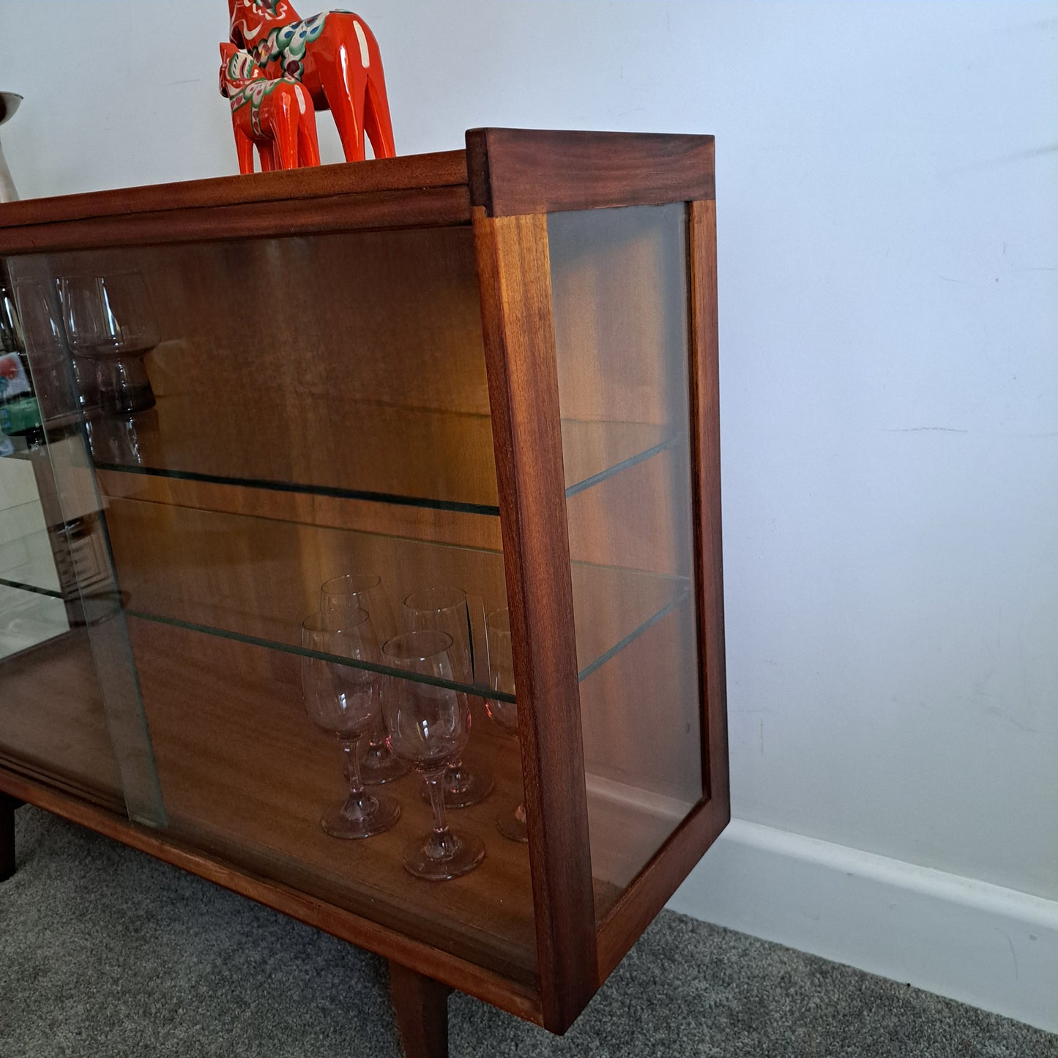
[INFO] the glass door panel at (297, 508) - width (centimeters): 51.4
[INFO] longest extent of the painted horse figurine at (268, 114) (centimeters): 9.3
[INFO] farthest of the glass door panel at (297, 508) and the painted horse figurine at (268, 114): glass door panel
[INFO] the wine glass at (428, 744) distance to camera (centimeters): 106.3
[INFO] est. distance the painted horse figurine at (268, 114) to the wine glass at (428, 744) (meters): 0.435
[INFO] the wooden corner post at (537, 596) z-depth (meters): 0.896
